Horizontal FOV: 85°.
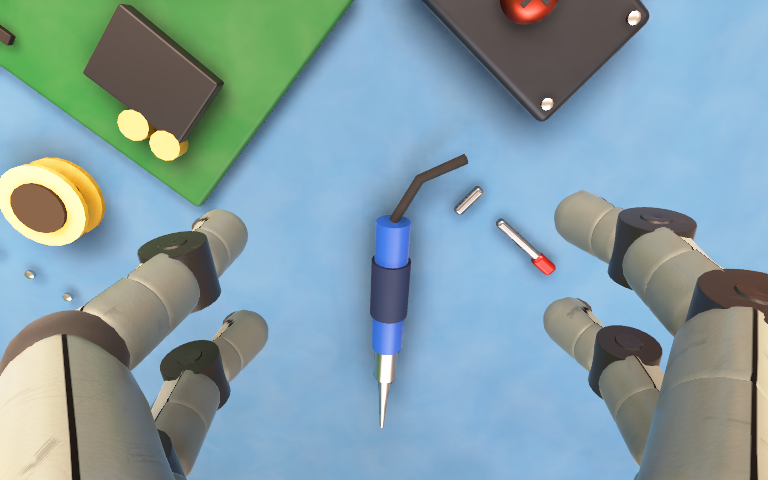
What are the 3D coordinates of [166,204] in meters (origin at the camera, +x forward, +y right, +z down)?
(0.349, -0.180, -0.029)

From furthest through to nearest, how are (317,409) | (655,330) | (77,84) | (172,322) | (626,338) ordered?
1. (317,409)
2. (655,330)
3. (77,84)
4. (626,338)
5. (172,322)

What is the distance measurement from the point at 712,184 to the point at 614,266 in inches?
12.20

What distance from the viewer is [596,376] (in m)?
0.119

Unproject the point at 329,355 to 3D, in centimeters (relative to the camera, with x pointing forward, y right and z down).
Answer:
(41.3, -5.4, 11.3)

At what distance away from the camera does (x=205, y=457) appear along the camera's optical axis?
18.83 inches

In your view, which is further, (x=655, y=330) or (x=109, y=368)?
(x=655, y=330)

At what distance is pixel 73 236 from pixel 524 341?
0.400 m

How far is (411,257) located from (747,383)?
1.033ft

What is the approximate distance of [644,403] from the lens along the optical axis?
0.098m

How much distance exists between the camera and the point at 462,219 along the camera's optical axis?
35.0cm

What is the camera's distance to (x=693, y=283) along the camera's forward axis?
0.253 ft

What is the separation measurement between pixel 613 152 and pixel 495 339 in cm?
19.3

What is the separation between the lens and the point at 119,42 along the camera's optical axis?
10.84 inches

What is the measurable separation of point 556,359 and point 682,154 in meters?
0.211

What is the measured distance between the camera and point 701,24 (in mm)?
286

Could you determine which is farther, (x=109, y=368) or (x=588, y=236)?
(x=588, y=236)

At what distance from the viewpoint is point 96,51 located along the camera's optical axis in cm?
27.8

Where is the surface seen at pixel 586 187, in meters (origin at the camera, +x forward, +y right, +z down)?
(0.336, 0.162, -0.042)

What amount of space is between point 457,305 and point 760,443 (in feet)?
1.127

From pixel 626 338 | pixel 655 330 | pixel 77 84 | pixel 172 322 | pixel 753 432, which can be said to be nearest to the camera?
pixel 753 432

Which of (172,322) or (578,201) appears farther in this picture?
(578,201)

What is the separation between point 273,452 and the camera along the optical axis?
473 millimetres
